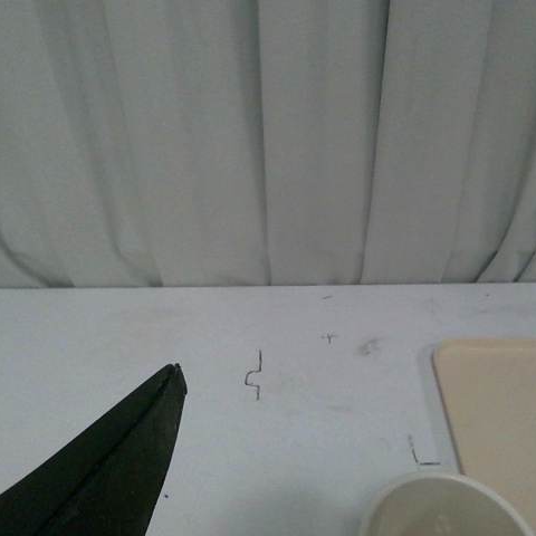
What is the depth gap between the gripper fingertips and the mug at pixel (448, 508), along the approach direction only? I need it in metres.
0.087
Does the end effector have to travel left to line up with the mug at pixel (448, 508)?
no
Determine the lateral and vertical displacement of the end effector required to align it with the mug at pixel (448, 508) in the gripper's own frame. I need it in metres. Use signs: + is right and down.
(0.072, 0.192)
